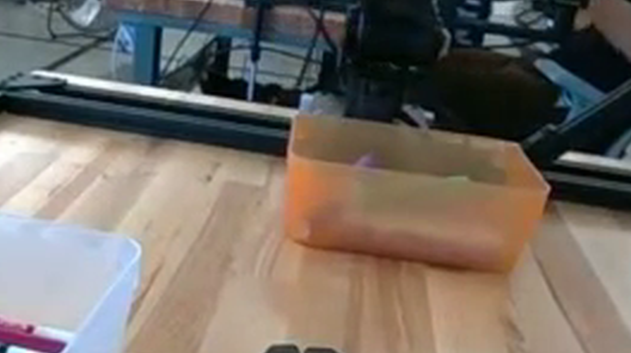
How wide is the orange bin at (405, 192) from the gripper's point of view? Approximately 18.0 cm.
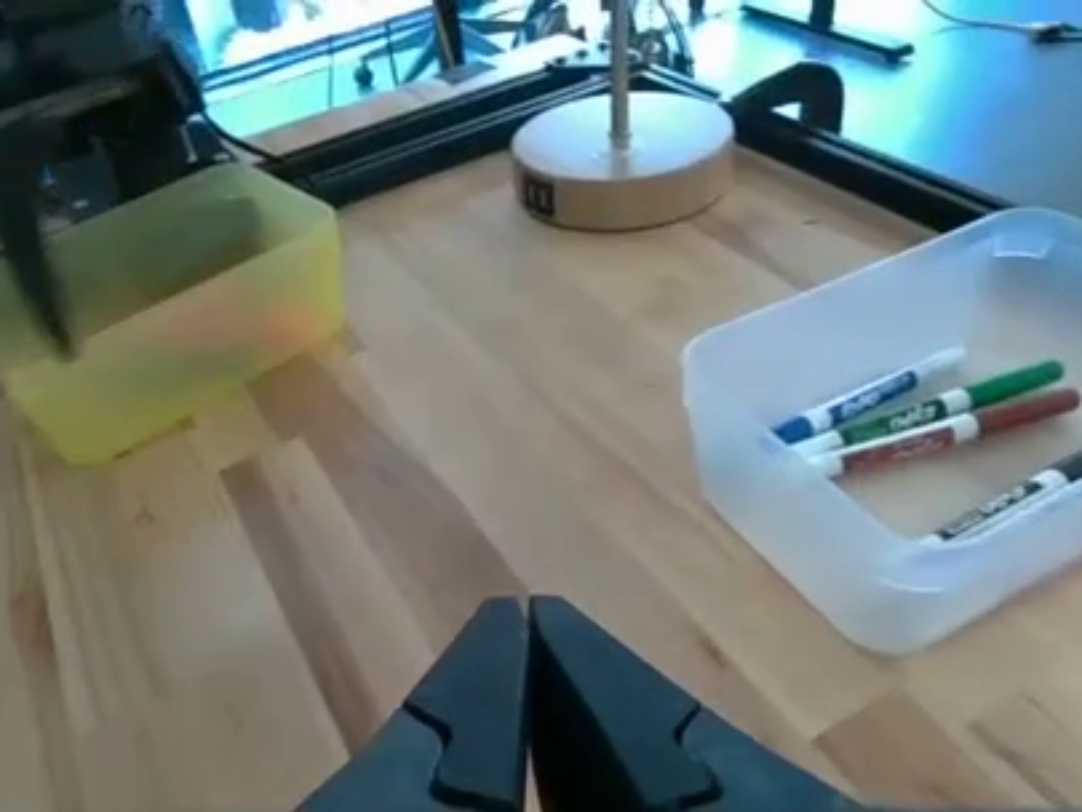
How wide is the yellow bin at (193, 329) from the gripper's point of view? Approximately 18.0 cm.
